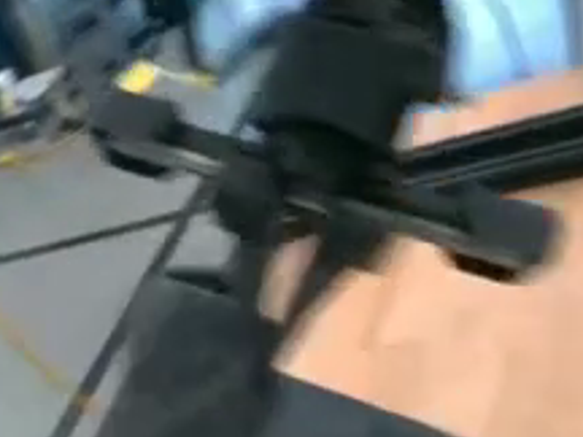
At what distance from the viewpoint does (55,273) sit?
3048 millimetres

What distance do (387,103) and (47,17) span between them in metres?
4.86

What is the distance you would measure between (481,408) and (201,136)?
25.1cm

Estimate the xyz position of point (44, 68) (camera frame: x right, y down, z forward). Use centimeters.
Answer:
(-135.1, -81.6, 474.3)

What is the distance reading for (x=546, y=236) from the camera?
32.9cm

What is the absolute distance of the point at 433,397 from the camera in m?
0.52

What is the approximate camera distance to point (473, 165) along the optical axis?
696 millimetres

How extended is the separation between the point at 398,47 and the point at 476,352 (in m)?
0.28

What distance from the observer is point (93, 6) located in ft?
16.32

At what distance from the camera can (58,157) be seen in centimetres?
416.0

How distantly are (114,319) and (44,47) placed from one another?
8.654ft

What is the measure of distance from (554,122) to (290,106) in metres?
0.45

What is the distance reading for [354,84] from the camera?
30.0 cm

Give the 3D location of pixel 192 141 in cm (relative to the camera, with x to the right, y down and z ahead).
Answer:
(-3.9, -2.9, 33.8)

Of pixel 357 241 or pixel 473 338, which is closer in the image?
pixel 357 241

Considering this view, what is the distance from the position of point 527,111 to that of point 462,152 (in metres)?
0.07

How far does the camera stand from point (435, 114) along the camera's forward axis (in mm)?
810

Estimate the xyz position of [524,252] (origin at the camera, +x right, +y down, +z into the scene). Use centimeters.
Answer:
(8.1, 1.3, 32.5)

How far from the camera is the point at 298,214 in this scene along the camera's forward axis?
1.061ft
